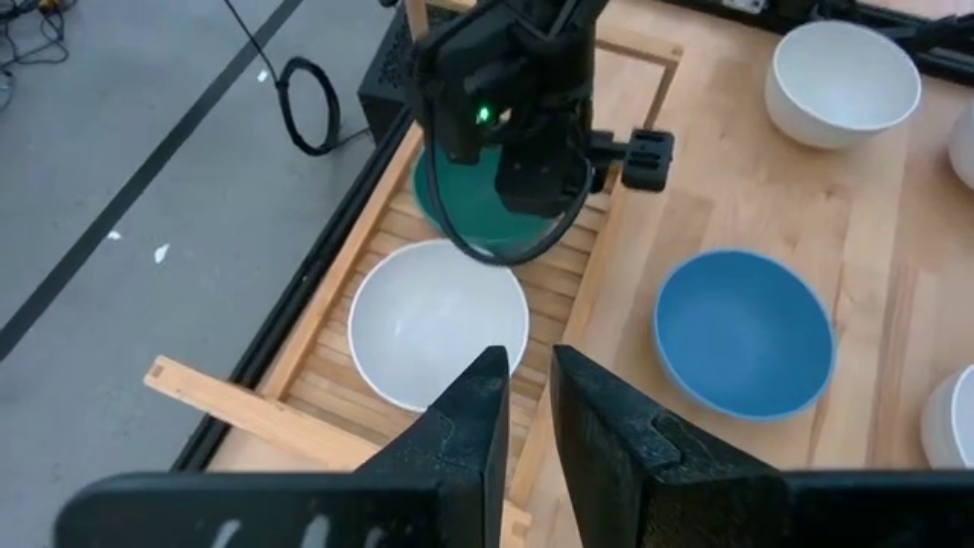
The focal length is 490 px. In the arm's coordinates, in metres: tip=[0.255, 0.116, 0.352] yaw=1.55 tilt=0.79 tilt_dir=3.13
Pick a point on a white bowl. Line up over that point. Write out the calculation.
White bowl: at (437, 303)
Where the gripper would land: (508, 475)
Gap right in the image ≈ -0.064 m
Gap up in the image ≈ 0.149 m
Image right, in the arm's axes = (cos(yaw), sin(yaw)) = (cos(1.55), sin(1.55)) = (0.021, 1.000)
Image up, in the arm's axes = (-sin(yaw), cos(yaw)) = (-1.000, 0.021)
Move = gap right × image right + gap up × image up = -0.064 × (0.021, 1.000) + 0.149 × (-1.000, 0.021) = (-0.150, -0.061) m
Goal = tip + move = (0.255, 0.116) + (-0.150, -0.061) = (0.105, 0.055) m
Length of the move = √((-0.150)² + (-0.061)²) = 0.162 m
Lined up already (within 0.02 m)? 0.162 ≥ 0.02, so no
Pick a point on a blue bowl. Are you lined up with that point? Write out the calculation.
Blue bowl: at (741, 329)
Where the gripper would land: (508, 475)
Gap right in the image ≈ 0.226 m
Gap up in the image ≈ 0.127 m
Image right, in the arm's axes = (cos(yaw), sin(yaw)) = (cos(1.55), sin(1.55)) = (0.021, 1.000)
Image up, in the arm's axes = (-sin(yaw), cos(yaw)) = (-1.000, 0.021)
Move = gap right × image right + gap up × image up = 0.226 × (0.021, 1.000) + 0.127 × (-1.000, 0.021) = (-0.122, 0.229) m
Goal = tip + move = (0.255, 0.116) + (-0.122, 0.229) = (0.133, 0.345) m
Length of the move = √((-0.122)² + 0.229²) = 0.259 m
Lined up (within 0.02 m)? 0.259 ≥ 0.02, so no
